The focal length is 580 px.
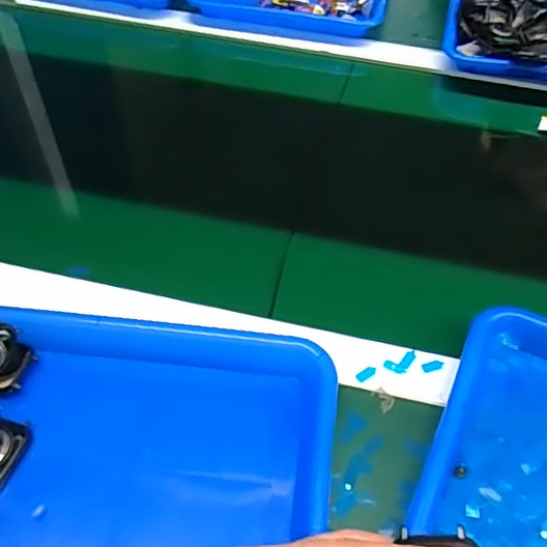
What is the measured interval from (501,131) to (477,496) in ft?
1.460

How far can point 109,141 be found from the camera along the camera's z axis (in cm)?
101.5

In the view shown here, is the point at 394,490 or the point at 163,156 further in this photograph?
the point at 163,156

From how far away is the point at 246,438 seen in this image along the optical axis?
1.246ft

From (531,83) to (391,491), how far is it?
1.613ft

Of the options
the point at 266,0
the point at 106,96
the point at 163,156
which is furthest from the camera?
the point at 163,156

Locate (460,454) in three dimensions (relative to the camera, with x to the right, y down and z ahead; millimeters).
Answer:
(120, 116, 363)

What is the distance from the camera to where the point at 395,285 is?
108.5cm

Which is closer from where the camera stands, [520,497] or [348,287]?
[520,497]

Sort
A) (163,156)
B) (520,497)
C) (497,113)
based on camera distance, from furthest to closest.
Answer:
(163,156) → (497,113) → (520,497)

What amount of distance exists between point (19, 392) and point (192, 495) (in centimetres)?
13.7

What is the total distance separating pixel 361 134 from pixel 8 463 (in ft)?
2.964

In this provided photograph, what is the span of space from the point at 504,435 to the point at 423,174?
813 mm

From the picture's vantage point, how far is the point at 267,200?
1140mm

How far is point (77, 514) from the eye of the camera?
354mm

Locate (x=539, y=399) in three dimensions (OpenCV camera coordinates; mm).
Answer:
(184, 87, 388)

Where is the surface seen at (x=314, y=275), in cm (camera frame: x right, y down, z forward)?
(8.1, 0.3, 112.2)

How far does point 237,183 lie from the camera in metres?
1.124

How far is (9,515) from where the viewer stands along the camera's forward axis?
34.8cm

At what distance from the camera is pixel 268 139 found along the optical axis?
42.92 inches

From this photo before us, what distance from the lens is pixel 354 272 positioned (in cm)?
110.9

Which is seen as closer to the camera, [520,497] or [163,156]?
[520,497]

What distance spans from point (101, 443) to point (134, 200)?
76.7 centimetres
